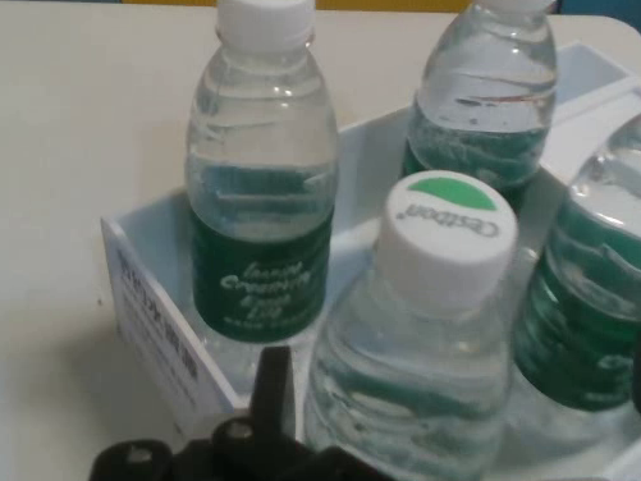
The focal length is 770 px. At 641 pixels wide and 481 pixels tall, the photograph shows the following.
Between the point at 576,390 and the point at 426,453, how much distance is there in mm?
125

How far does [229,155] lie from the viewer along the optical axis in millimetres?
271

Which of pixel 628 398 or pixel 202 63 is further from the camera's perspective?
pixel 202 63

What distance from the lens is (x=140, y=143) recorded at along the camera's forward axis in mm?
478

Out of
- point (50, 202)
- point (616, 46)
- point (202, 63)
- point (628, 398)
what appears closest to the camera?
point (628, 398)

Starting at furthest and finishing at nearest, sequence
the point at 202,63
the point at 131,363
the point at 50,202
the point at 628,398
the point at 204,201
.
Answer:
the point at 202,63 > the point at 50,202 > the point at 131,363 > the point at 628,398 > the point at 204,201

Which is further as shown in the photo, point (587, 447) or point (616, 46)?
point (616, 46)

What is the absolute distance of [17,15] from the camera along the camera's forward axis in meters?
0.56

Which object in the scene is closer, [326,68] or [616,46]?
[326,68]

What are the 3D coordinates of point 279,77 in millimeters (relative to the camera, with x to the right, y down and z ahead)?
(-14, -55, 261)

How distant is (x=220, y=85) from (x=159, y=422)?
161mm

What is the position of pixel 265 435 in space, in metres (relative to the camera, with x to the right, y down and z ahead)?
(-0.009, 0.032, 0.129)

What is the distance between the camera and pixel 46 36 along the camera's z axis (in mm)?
547

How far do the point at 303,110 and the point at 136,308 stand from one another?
0.12 meters

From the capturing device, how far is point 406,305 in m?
0.19

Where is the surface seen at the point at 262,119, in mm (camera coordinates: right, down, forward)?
(-20, -42, 266)

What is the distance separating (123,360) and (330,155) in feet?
0.50

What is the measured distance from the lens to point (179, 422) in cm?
33.6

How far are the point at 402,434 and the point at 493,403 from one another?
0.03m

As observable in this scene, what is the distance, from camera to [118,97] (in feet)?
1.66

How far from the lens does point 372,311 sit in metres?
0.20

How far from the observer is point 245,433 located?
130 mm

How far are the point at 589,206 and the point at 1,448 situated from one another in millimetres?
256
